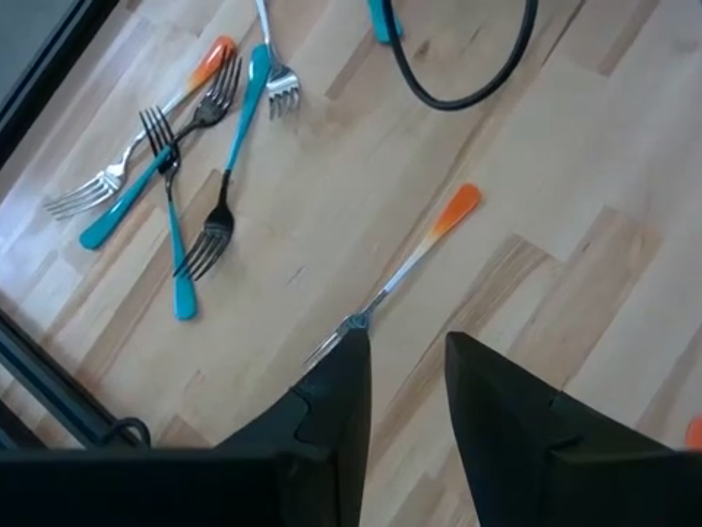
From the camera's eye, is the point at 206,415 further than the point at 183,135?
No

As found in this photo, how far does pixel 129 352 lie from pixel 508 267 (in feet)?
0.971

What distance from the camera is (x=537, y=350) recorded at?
1.004ft

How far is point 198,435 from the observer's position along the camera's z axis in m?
0.352

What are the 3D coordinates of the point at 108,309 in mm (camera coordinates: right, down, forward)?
(-196, 38, 388)

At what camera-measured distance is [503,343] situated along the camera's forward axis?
0.312m

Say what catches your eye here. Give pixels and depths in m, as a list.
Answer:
- orange-handled fork (420, 256): 0.335 m

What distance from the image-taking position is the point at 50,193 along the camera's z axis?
16.59 inches

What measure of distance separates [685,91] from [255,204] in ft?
1.029

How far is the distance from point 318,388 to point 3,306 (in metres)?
0.449

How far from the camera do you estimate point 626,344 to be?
294 mm

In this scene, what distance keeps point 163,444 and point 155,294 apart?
4.49 inches

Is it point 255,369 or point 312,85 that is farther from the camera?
point 312,85

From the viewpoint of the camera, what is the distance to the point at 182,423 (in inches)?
14.06

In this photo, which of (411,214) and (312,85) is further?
(312,85)

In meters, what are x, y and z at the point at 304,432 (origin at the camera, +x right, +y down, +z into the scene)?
(-0.006, 0.022, 0.061)

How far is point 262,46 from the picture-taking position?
0.391 metres

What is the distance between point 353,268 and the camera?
1.132ft
